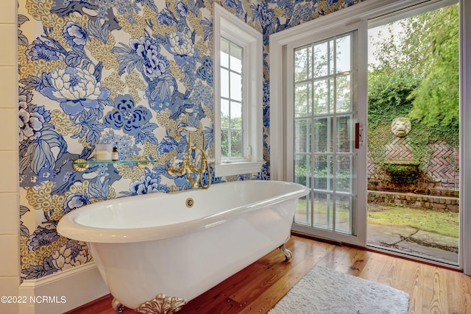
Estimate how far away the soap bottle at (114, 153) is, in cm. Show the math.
Endpoints: (114, 146), (114, 161)
Actual size ≈ 9.1 cm
Size in the image = 161 − 146 = 15 px
Focal length ≈ 230 px
Distance from the camera = focal length × actual size / size in the image = 230 × 9.1 / 15 = 139.5 cm
